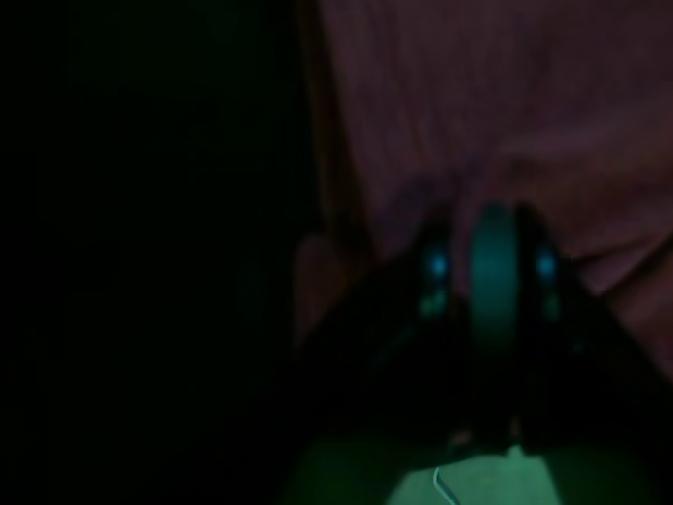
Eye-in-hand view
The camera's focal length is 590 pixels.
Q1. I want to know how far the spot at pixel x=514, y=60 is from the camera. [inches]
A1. Around 5.8 in.

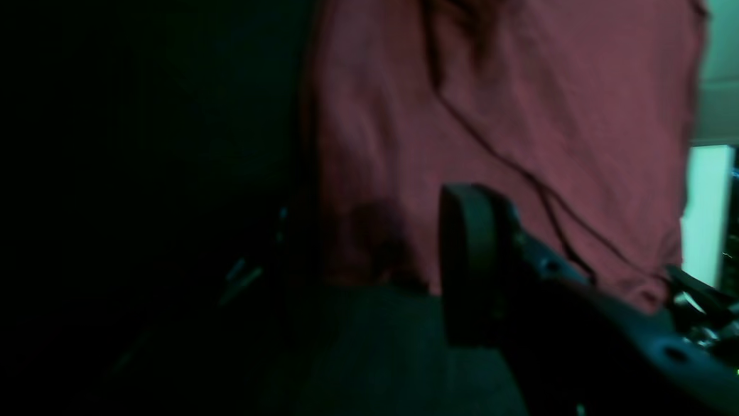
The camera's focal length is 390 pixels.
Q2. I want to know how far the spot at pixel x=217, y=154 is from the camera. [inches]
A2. Around 4.0 in.

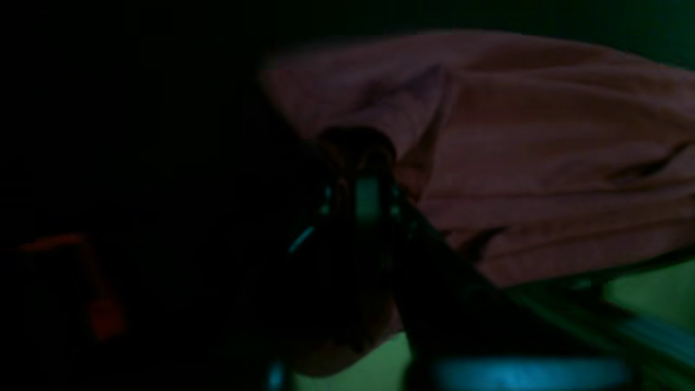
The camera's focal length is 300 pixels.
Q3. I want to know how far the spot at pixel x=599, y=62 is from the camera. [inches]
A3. Around 7.8 in.

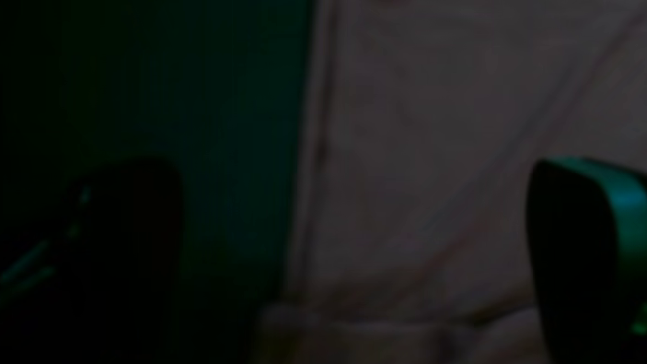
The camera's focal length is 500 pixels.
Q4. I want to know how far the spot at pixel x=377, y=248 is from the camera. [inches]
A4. Around 8.2 in.

